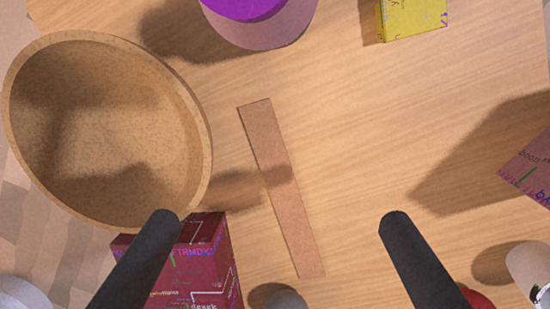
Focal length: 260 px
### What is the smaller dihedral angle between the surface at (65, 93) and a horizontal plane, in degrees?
47

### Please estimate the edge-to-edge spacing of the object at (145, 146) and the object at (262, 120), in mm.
26

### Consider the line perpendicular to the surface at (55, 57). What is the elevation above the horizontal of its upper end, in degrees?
22

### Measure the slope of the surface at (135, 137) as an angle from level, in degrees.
0

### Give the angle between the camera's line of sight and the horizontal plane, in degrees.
67

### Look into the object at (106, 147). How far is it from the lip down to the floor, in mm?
38

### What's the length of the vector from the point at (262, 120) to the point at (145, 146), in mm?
92

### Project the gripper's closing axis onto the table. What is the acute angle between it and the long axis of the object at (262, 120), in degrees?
73

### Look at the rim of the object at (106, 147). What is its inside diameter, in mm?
120

